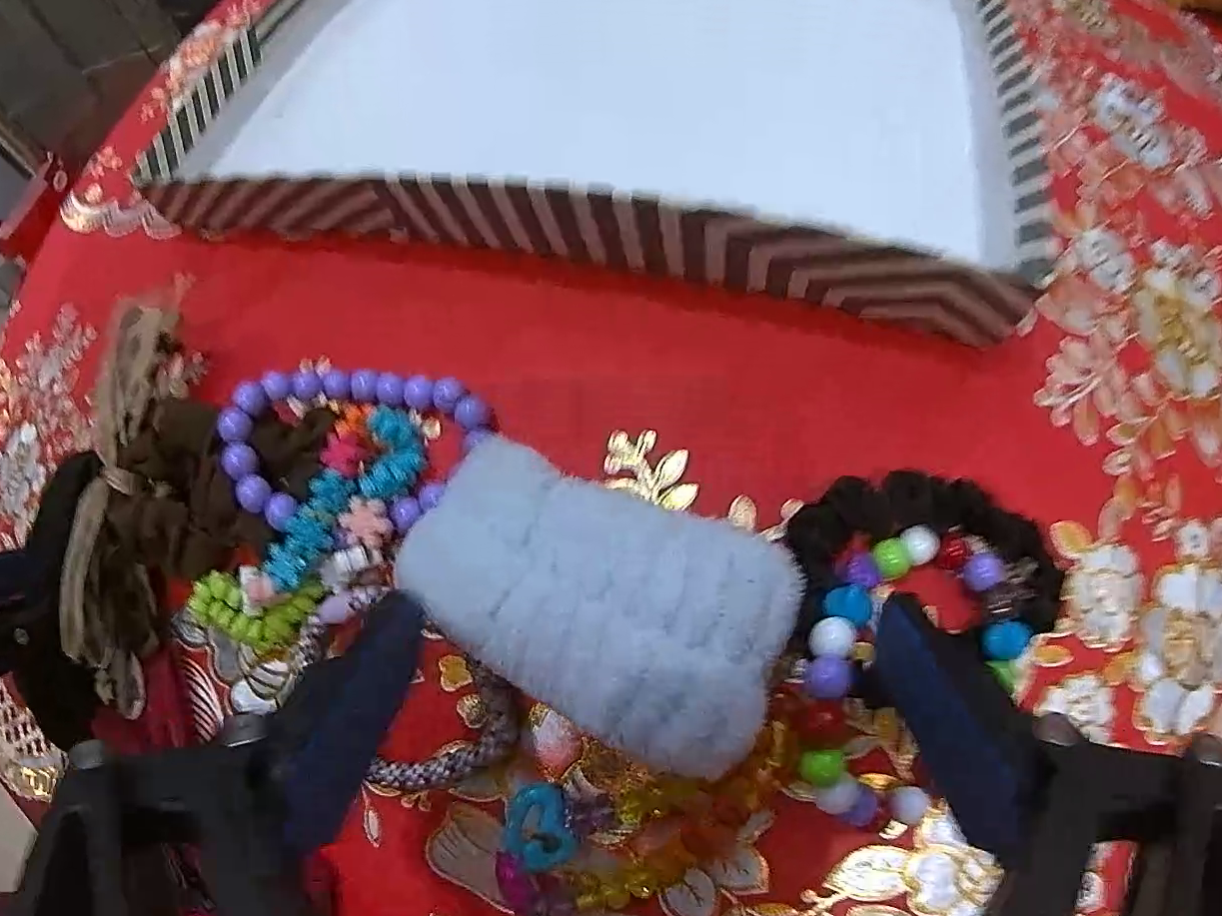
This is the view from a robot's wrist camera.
With respect to the striped box near [602, 227], the black scrunchie near [818, 533] is positioned to the right in the frame.
In image terms, the vertical direction the striped box near [602, 227] must move to reach the pale blue scrunchie near [640, 619] is down.
The answer for where the black scrunchie near [818, 533] is vertically in the image relative to the striped box near [602, 227] is down.
